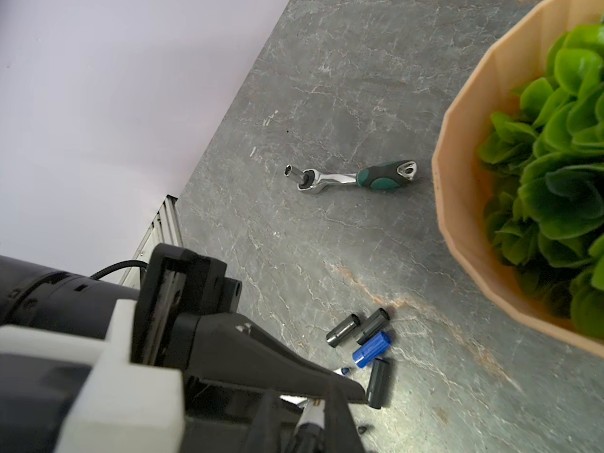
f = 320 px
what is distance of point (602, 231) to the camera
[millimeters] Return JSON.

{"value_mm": 115}

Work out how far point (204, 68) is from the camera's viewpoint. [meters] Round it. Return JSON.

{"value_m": 0.60}

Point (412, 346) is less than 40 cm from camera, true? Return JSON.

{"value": true}

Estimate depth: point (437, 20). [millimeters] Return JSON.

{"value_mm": 325}

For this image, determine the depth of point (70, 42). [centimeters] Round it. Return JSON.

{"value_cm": 50}

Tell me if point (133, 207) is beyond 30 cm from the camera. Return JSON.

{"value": true}

